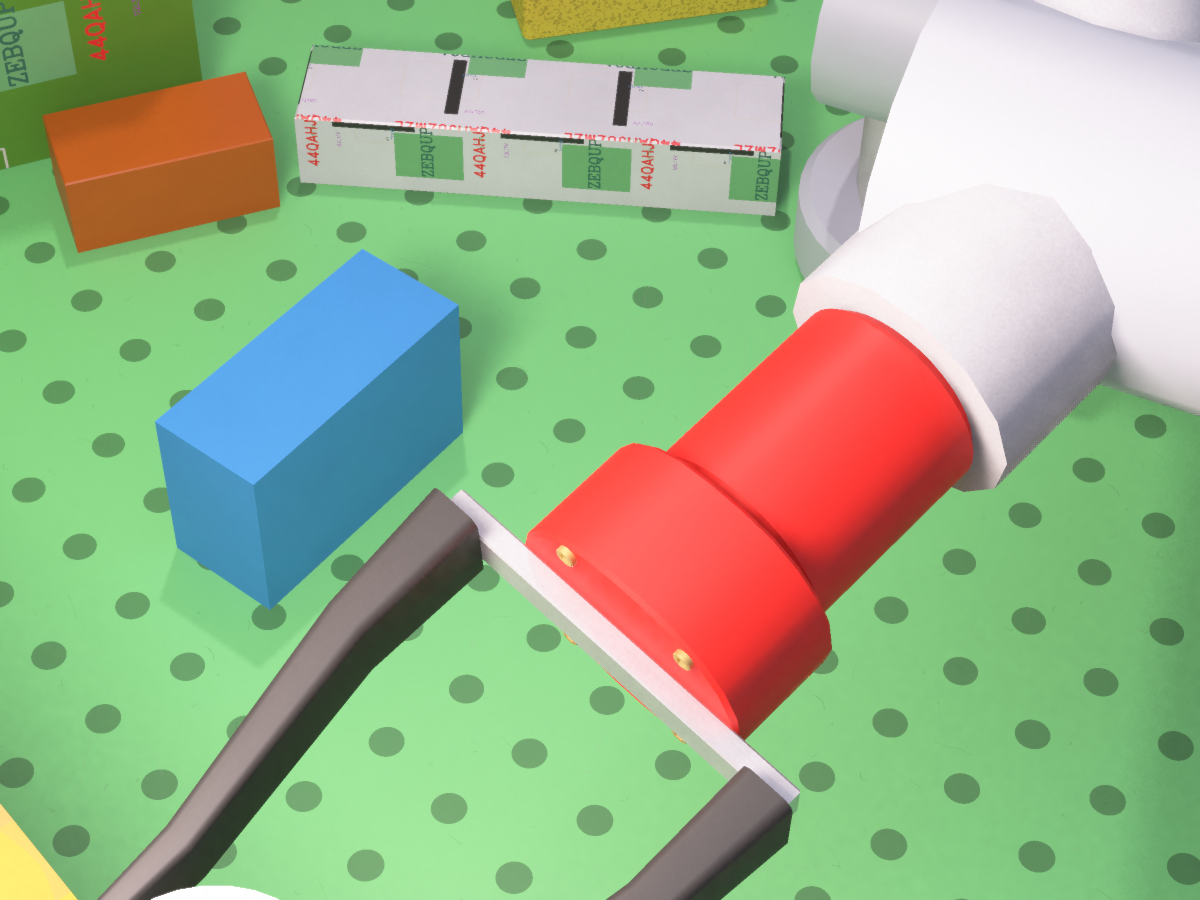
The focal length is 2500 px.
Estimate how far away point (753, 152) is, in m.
1.01
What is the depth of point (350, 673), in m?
0.54
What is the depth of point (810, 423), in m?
0.54
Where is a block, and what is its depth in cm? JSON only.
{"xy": [162, 161], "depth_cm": 99.7}
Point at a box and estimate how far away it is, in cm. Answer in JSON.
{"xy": [541, 129], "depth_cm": 101.6}
